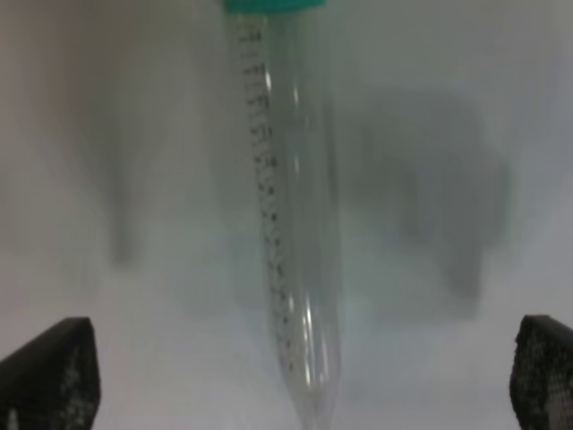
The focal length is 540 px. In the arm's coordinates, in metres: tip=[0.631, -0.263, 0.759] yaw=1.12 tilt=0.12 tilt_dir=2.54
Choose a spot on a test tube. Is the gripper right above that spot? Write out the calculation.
Test tube: at (291, 224)
Going straight down, the gripper lands at: (298, 294)
Offset right in the image ≈ -0.002 m
Offset up in the image ≈ 0.020 m
Image right, in the arm's axes = (cos(yaw), sin(yaw)) = (cos(1.12), sin(1.12)) = (0.436, 0.900)
Image up, in the arm's axes = (-sin(yaw), cos(yaw)) = (-0.900, 0.436)
Move = offset right * image right + offset up * image up = -0.002 * (0.436, 0.900) + 0.020 * (-0.900, 0.436) = (-0.019, 0.007) m
Target = tip + move = (0.631, -0.263) + (-0.019, 0.007) = (0.612, -0.256) m
Length of the move = sqrt((-0.019)^2 + 0.007^2) = 0.02025 m
Lined up (within 0.02 m)? 0.02025 >= 0.02, so no
